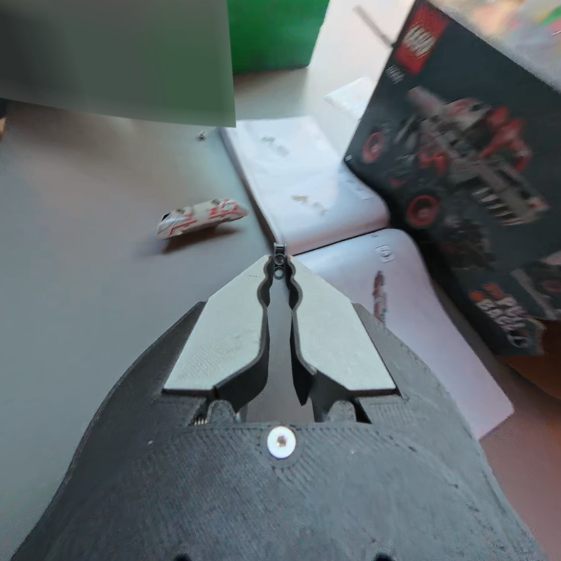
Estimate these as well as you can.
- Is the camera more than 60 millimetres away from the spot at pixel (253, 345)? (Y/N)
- Y
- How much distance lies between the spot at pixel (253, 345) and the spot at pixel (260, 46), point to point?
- 423 millimetres
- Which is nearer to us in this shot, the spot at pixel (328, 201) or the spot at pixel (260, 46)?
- the spot at pixel (328, 201)
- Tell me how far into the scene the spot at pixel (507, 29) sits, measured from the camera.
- 160 millimetres
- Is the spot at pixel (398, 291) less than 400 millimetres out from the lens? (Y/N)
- Y
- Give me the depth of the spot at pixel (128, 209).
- 218 millimetres
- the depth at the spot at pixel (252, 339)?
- 79 millimetres
